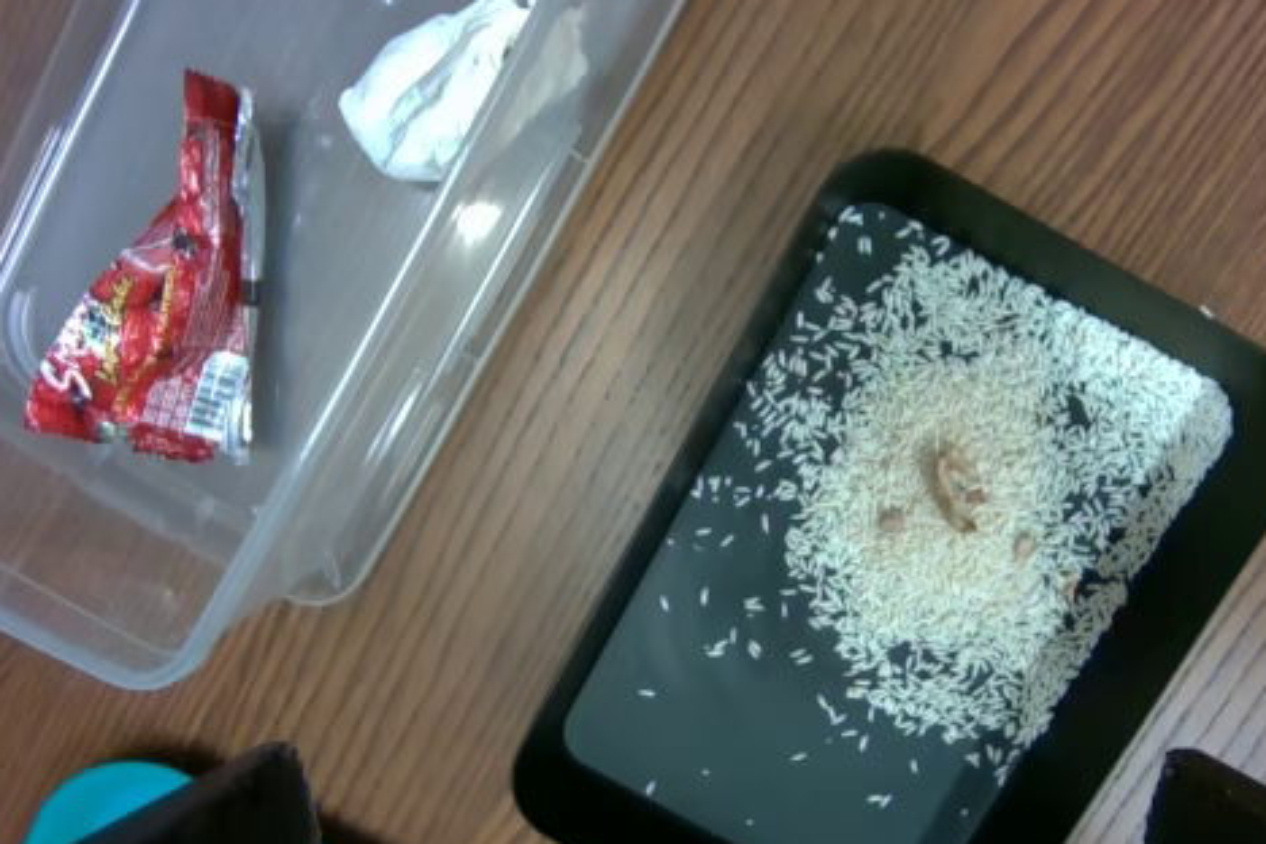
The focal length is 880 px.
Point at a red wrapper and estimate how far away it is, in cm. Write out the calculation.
Position in the image: (142, 385)
Edges: (133, 448), (207, 76)
Span in pixels = √((207 - 133)² + (448 - 76)²) = 379 px
Actual span ≈ 13.1 cm
Depth = focal length × actual span / span in pixels = 880 × 13.1 / 379 = 30.4 cm
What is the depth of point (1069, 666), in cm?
34.1
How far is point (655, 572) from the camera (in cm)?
34.2
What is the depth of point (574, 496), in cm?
34.3
